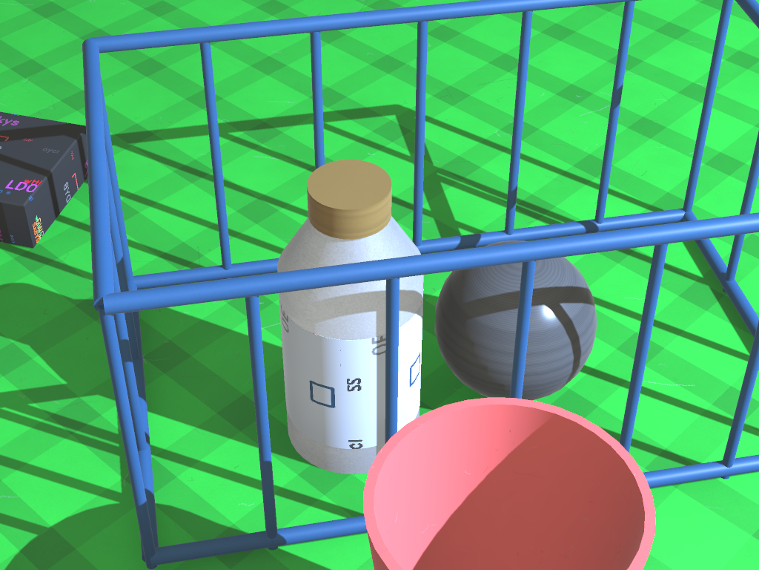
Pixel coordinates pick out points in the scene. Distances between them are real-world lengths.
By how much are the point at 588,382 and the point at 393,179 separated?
0.555 ft

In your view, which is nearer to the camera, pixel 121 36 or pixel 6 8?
pixel 121 36

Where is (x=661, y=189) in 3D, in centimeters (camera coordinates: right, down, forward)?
(14.4, -4.9, 66.1)

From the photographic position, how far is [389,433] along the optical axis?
0.46 metres

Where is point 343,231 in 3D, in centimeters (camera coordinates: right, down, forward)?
(-1.3, -1.9, 45.1)

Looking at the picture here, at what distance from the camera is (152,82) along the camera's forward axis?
0.74 meters

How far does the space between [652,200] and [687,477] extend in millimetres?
189

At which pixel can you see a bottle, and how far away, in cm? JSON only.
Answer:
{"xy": [347, 322], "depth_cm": 46.2}

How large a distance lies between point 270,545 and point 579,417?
5.88 inches

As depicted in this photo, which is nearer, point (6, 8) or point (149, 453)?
point (149, 453)

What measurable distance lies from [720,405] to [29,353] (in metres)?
0.30

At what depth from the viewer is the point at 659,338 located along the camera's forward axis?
576 mm

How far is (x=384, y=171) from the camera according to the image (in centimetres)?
46.2

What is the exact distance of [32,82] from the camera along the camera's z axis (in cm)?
73.8

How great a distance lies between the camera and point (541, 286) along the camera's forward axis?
50.6 cm

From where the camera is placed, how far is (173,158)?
0.68 meters

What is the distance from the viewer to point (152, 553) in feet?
1.56

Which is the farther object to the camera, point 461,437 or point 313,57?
point 313,57
